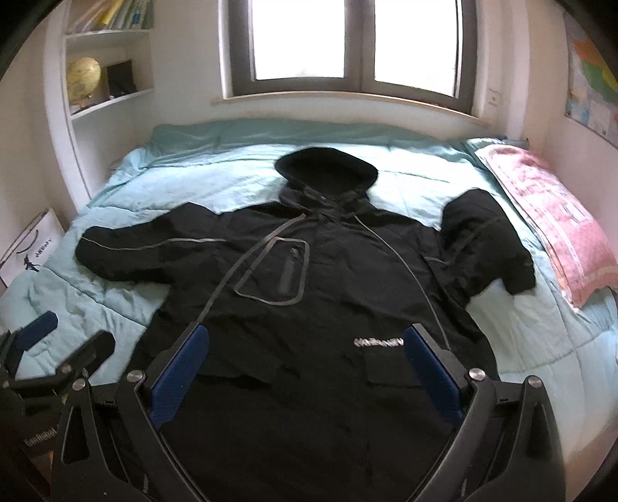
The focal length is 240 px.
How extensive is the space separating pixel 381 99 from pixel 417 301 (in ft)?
2.781

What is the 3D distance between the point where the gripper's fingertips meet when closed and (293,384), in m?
0.164

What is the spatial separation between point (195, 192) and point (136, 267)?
30.4cm

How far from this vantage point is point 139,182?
673 millimetres

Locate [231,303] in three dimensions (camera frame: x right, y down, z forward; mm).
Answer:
(-114, 70, 339)

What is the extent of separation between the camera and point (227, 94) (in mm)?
846

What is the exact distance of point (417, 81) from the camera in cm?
79.6

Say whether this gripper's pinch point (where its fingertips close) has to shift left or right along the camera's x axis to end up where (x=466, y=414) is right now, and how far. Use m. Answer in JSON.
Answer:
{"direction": "right", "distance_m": 0.047}

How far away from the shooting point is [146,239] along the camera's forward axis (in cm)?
44.7

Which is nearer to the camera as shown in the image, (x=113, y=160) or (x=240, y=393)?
(x=240, y=393)

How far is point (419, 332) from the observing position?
9.7cm

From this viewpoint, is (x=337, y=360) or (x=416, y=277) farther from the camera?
(x=416, y=277)

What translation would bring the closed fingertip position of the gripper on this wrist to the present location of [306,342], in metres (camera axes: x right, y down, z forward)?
(-0.003, 0.075, 0.167)

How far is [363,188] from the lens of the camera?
1.852ft

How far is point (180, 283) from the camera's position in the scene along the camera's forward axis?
356 millimetres

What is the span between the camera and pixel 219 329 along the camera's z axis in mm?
302

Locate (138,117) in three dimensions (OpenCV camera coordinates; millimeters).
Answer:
(-875, -722, 837)

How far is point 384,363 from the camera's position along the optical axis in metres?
0.255

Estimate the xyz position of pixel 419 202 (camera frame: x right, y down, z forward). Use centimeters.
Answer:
(30.0, -14.7, 57.8)

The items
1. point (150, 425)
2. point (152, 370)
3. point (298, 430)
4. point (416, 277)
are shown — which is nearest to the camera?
point (150, 425)

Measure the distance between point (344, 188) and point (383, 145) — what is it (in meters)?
0.431

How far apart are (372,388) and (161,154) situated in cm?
110.5

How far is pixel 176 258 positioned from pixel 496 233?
56.3 cm

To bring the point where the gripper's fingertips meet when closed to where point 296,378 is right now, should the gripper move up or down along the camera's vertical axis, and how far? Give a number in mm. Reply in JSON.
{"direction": "down", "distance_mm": 106}

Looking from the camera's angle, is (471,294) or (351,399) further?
(471,294)

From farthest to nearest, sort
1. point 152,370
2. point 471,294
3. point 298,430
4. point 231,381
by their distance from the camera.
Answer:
point 471,294 > point 231,381 > point 298,430 > point 152,370

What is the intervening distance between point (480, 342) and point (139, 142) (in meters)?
1.534
